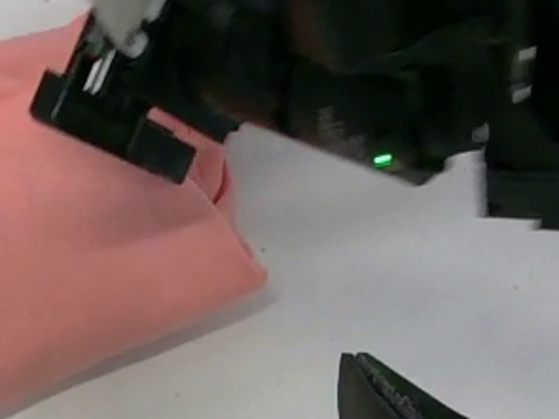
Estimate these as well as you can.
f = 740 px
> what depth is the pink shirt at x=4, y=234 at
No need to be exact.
Depth: 39 centimetres.
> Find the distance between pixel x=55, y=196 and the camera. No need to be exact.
The depth is 42 centimetres.
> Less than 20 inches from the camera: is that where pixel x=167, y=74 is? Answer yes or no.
yes
